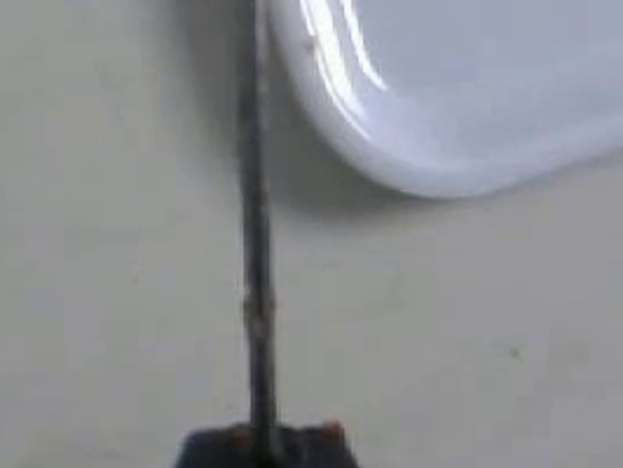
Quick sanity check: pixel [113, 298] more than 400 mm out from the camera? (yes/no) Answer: no
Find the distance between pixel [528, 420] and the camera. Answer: 228 mm
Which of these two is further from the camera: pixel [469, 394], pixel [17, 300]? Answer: pixel [469, 394]
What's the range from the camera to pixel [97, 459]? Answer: 199 mm
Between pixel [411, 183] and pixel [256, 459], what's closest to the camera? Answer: pixel [256, 459]
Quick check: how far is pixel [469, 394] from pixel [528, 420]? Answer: 14 mm
